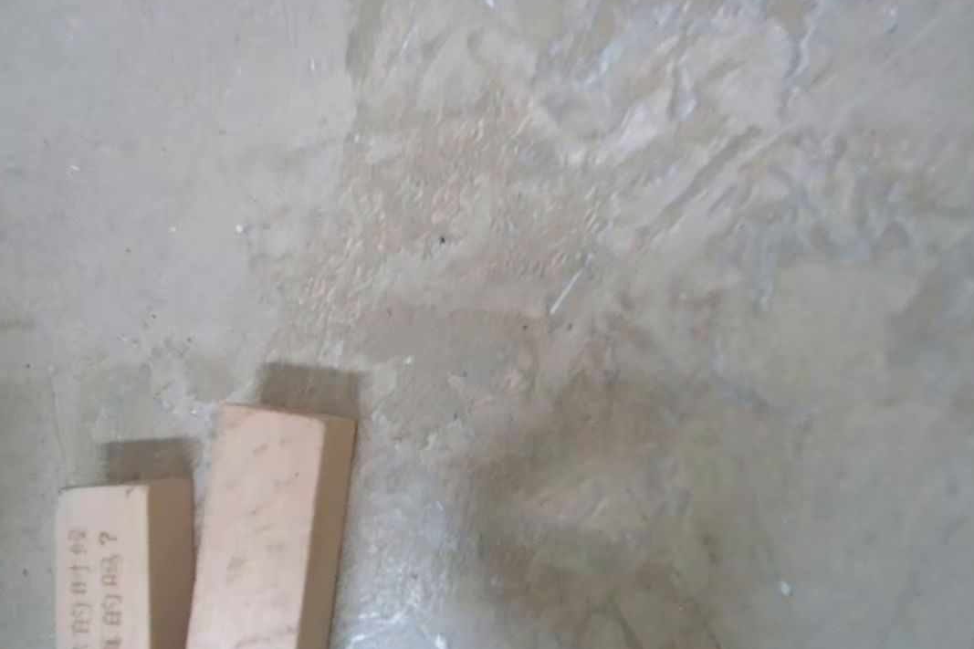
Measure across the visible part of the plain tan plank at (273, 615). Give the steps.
Actual span ≈ 2.8 cm
Opposite edges: (193, 606), (331, 623)
Span in pixels = sqrt((331 - 193)^2 + (623 - 606)^2) = 139 px
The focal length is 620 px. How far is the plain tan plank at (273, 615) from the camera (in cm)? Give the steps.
Depth = focal length * actual span / span in pixels = 620 * 2.8 / 139 = 12.5 cm
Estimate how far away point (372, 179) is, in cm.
13.7
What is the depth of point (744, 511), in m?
0.11
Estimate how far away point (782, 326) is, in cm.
11.4
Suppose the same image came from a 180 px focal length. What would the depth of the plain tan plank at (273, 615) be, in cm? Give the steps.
Depth = focal length * actual span / span in pixels = 180 * 2.8 / 139 = 3.6 cm
